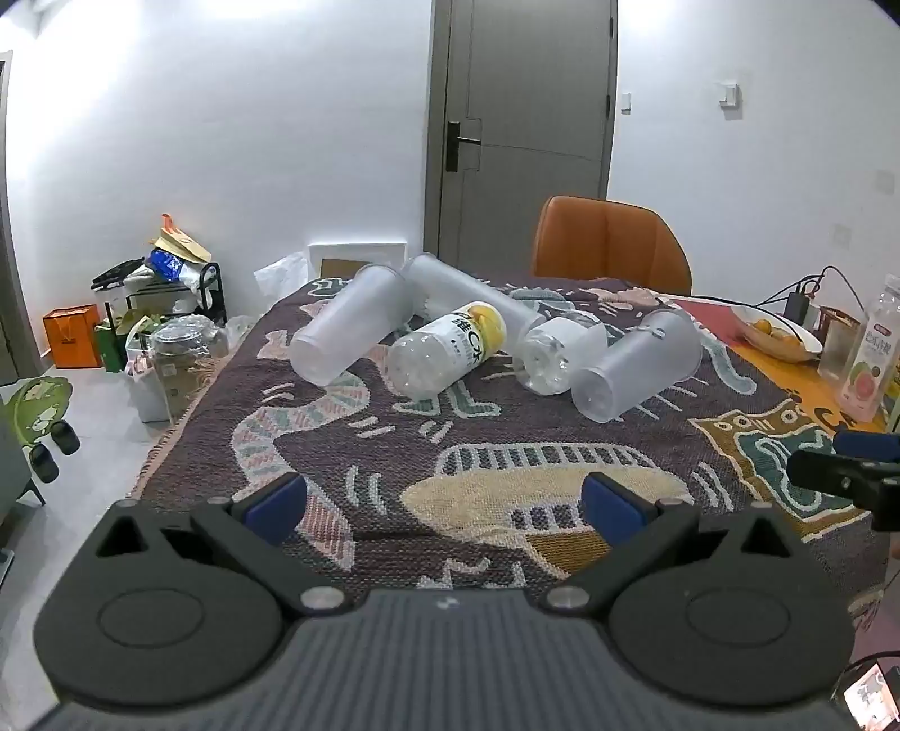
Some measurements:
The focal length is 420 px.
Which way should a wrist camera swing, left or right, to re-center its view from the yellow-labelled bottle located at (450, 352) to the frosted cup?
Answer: right
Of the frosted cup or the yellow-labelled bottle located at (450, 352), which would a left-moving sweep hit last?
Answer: the yellow-labelled bottle
